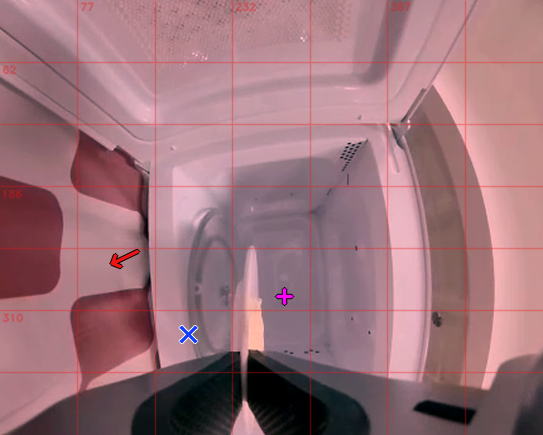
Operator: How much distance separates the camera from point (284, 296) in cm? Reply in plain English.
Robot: Along the camera's viewing axis, point (284, 296) is 37.4 cm out.
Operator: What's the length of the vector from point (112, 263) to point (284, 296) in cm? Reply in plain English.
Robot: Taking depth into account, point (112, 263) and point (284, 296) are 32.5 cm apart.
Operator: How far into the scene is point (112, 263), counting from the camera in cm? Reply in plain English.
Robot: The estimated depth of point (112, 263) from the camera is 12.2 cm.
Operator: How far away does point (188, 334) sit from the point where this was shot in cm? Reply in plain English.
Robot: The distance from the camera to point (188, 334) is 13.8 cm.
